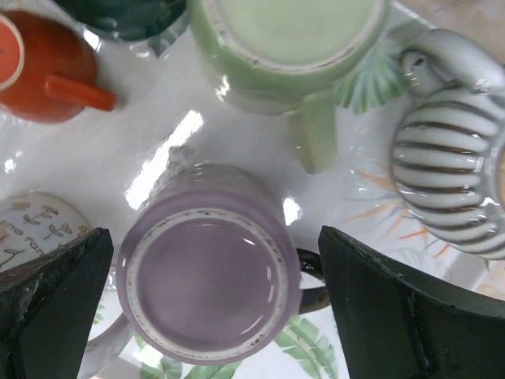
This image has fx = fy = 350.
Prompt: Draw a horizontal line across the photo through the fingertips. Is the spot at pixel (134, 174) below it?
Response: No.

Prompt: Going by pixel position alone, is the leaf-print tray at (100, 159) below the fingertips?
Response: No.

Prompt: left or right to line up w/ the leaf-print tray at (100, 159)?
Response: My answer: left.

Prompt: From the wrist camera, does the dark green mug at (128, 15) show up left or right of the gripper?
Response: Should be left.

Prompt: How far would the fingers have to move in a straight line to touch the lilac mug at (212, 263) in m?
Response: About 0.012 metres.

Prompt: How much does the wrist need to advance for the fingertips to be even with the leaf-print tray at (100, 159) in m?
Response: 0.083 metres forward.

